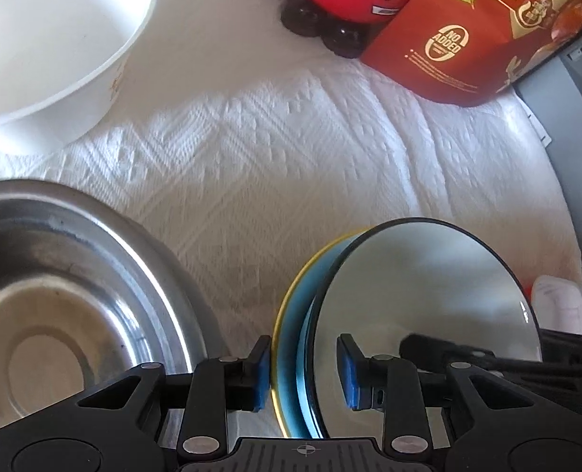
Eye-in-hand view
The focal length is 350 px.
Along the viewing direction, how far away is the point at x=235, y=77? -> Its depth is about 0.251 m.
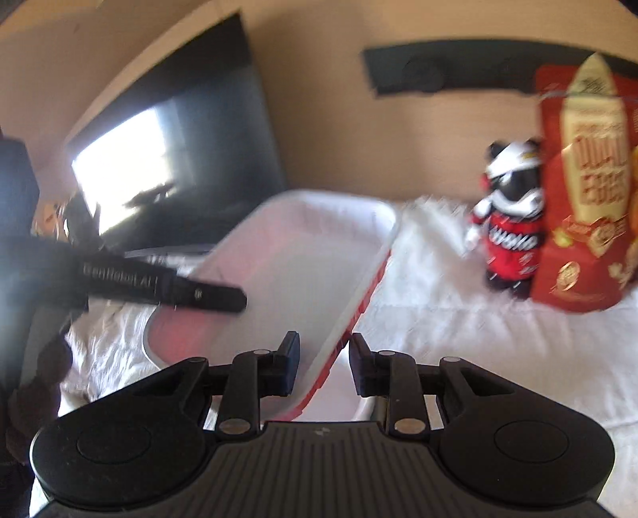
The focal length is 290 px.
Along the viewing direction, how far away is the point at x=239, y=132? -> Its depth is about 0.426 m.
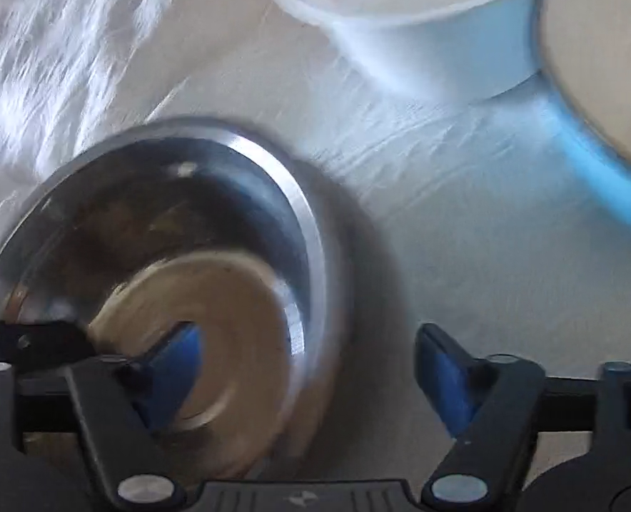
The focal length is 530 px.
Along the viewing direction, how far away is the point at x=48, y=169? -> Its depth is about 0.301 m.
